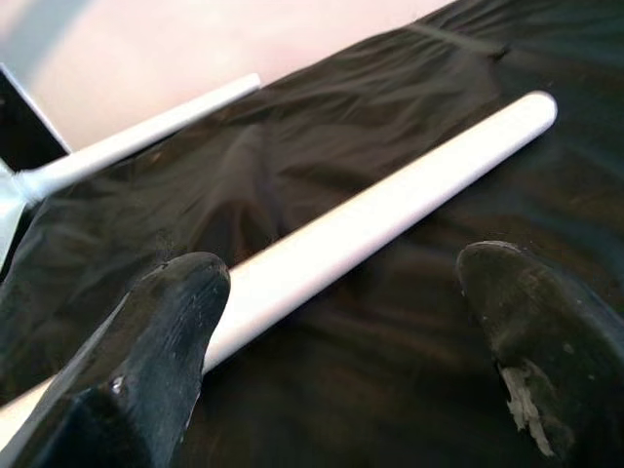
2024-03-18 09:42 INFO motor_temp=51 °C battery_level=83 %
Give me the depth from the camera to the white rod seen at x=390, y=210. 20.7 cm
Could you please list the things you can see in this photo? There are two black gripper fingers, a long white rod, another white rod-like piece at the left, and a black sheet beside a pale pinkish surface.
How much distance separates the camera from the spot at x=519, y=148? 24.2 cm
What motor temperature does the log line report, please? 51 °C
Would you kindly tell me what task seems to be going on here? Apparently reaching to grasp a white rod
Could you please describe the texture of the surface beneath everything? Wrinkled and slightly shiny
